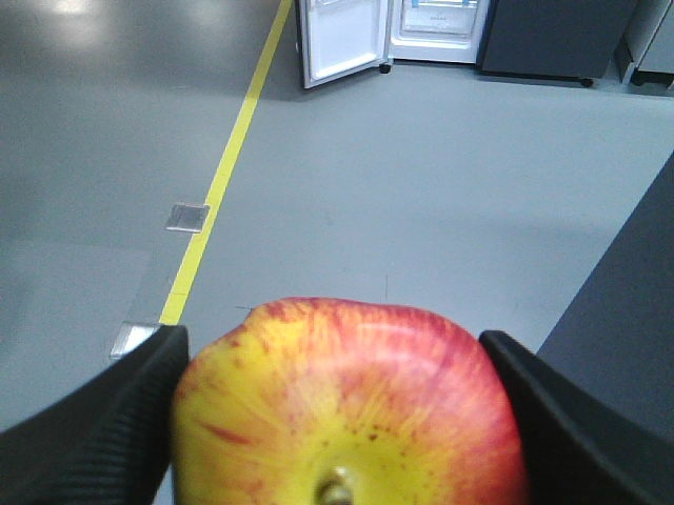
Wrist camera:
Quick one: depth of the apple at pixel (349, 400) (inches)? 3.6 in
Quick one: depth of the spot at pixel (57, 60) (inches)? 90.6 in
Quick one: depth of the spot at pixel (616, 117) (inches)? 78.9 in
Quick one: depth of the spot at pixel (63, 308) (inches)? 59.0 in
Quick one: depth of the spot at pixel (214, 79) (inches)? 86.1 in
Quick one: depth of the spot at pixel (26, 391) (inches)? 52.9 in
